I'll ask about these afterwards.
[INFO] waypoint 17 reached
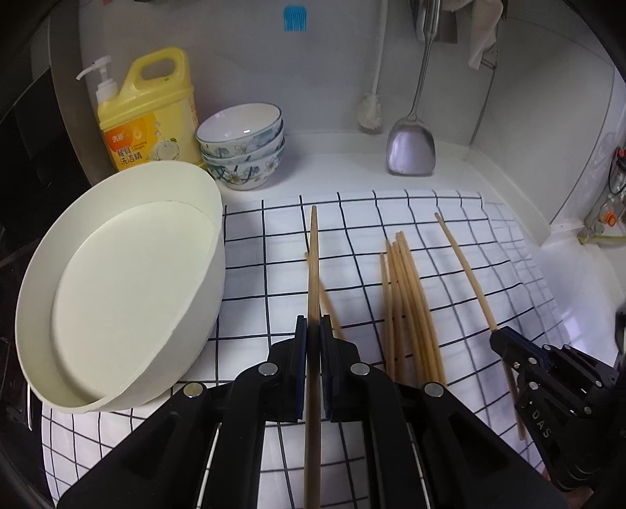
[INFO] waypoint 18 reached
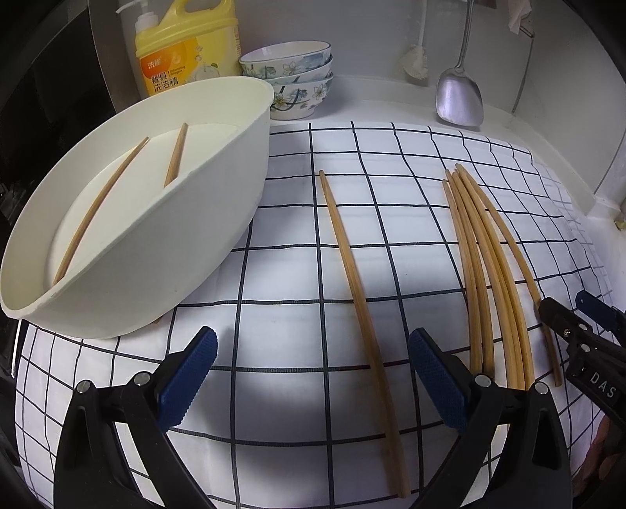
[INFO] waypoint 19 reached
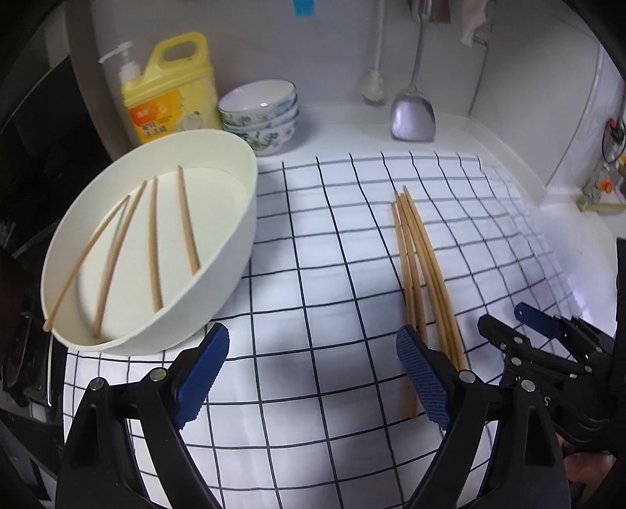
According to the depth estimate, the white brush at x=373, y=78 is 33.0 cm from the camera.
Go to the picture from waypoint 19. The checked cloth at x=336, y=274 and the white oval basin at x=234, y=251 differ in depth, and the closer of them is the white oval basin.
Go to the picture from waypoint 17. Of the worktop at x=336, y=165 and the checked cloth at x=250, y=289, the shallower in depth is the checked cloth.
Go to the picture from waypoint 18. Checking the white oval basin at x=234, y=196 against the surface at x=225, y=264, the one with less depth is the white oval basin at x=234, y=196.
